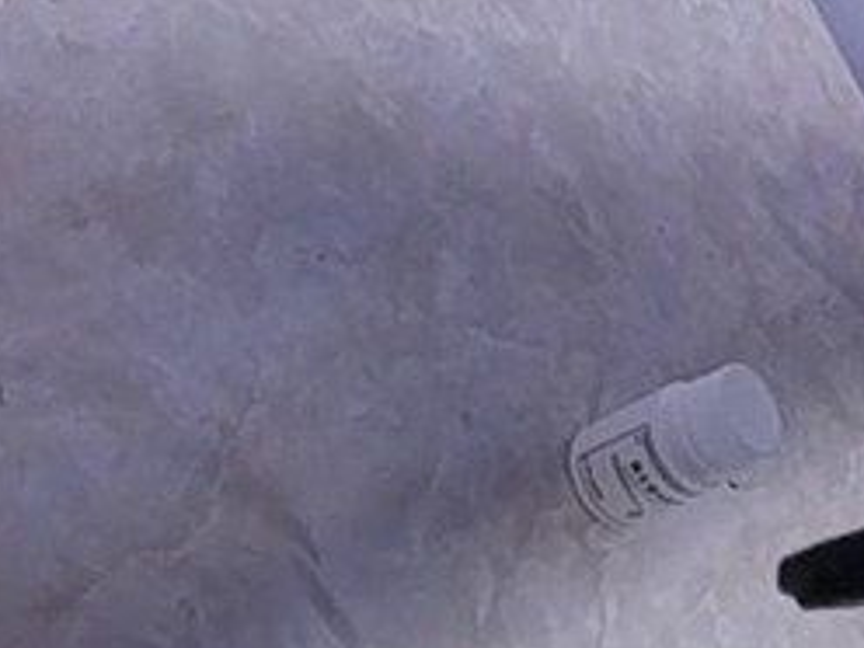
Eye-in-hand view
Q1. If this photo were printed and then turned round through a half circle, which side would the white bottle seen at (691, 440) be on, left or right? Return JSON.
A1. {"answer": "left"}

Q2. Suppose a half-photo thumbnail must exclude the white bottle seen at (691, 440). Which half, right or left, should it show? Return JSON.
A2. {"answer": "left"}

